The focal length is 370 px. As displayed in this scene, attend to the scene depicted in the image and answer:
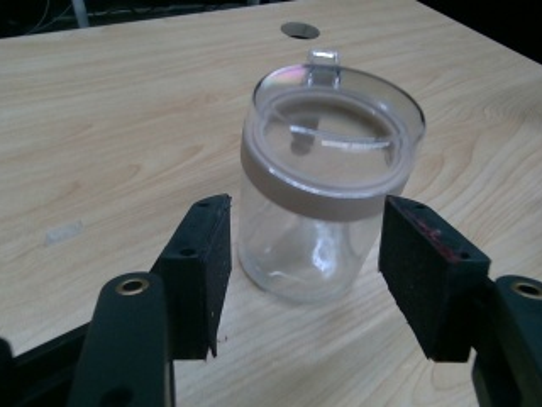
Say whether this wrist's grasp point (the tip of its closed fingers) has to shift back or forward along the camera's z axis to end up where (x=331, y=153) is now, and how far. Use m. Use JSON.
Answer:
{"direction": "forward", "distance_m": 0.035}

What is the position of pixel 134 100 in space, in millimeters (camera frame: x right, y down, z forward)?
(-121, -91, 326)

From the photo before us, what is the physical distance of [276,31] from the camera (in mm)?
450

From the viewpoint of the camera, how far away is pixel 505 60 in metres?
0.466

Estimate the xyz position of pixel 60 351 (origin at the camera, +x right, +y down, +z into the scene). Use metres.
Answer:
(-0.035, 0.025, 0.061)

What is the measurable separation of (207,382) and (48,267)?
11.4cm

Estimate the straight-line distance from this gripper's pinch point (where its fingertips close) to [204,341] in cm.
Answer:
4.8

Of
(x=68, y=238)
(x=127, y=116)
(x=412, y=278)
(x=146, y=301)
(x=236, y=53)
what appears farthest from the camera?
(x=236, y=53)

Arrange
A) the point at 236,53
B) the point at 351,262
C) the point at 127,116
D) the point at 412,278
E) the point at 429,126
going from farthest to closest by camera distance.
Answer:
the point at 236,53
the point at 429,126
the point at 127,116
the point at 351,262
the point at 412,278

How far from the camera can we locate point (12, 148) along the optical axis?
0.271 m

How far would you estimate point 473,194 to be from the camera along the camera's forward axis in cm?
29.0

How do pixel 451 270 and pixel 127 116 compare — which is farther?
pixel 127 116

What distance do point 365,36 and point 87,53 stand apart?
326 millimetres

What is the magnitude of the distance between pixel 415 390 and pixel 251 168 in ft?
0.462

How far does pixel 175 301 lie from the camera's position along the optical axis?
0.075m

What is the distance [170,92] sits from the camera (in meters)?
0.339

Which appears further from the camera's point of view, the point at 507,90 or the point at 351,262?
the point at 507,90

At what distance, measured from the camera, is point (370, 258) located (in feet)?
0.783

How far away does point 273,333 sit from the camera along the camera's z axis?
0.654ft

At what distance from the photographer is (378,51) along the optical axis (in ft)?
1.450

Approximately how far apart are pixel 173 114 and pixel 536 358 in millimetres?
310

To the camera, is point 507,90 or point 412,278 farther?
point 507,90

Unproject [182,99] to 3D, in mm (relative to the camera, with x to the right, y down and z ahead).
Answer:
(-81, -95, 334)

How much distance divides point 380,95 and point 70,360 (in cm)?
15.9

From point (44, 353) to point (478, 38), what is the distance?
605mm

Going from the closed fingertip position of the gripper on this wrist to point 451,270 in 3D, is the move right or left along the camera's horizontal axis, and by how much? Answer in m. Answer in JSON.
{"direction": "right", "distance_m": 0.025}

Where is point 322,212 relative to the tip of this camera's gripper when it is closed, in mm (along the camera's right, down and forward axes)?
(12, -4, 41)
